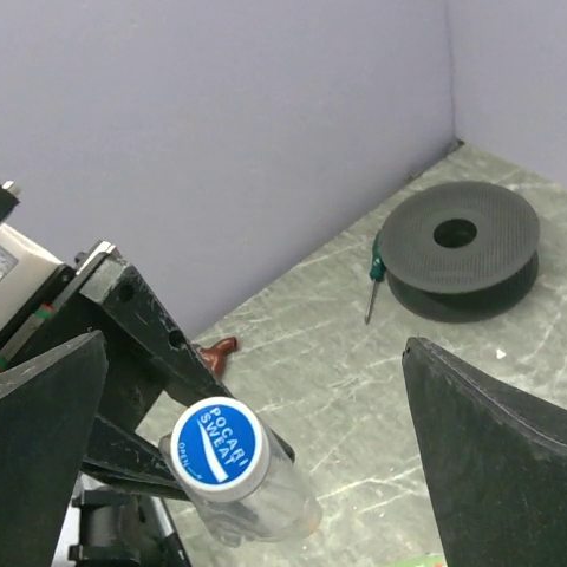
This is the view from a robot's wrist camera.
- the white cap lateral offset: left by 1.1 centimetres
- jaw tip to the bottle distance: 5.4 centimetres
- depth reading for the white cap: 16.1 centimetres
